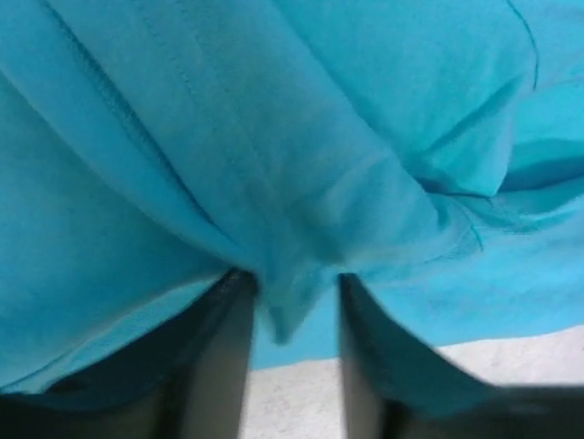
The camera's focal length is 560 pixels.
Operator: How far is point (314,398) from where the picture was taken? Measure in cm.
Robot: 24.4
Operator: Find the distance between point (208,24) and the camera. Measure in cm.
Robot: 11.2
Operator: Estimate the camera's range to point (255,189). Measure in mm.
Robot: 137
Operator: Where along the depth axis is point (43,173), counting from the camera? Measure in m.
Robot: 0.123
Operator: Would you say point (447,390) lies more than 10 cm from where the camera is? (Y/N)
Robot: N
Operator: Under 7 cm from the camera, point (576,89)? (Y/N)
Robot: N
